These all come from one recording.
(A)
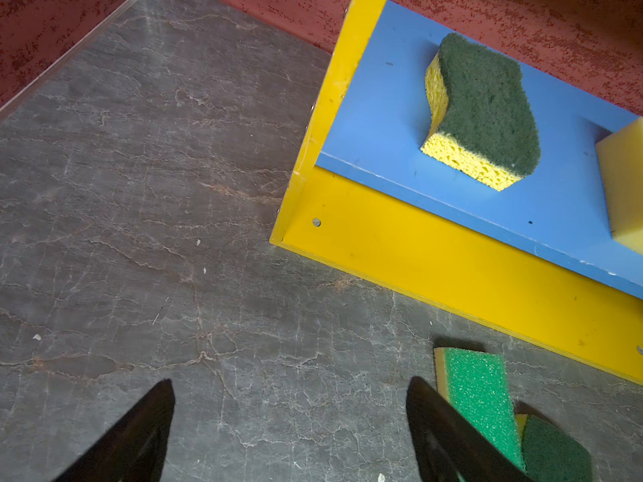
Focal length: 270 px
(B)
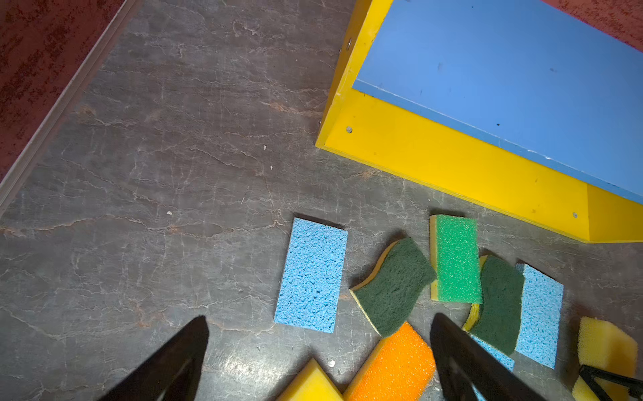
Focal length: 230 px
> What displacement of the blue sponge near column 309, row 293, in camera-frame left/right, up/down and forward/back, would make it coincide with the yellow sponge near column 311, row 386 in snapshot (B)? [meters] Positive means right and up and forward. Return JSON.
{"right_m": 0.004, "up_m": -0.083, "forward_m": -0.034}
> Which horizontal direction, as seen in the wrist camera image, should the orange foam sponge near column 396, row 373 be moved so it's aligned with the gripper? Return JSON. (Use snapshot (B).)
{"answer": "left"}
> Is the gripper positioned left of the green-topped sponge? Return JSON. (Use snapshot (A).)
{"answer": true}
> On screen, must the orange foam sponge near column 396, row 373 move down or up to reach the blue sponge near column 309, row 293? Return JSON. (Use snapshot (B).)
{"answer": "up"}
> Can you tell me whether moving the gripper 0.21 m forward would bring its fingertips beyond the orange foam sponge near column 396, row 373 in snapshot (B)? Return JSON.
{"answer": true}
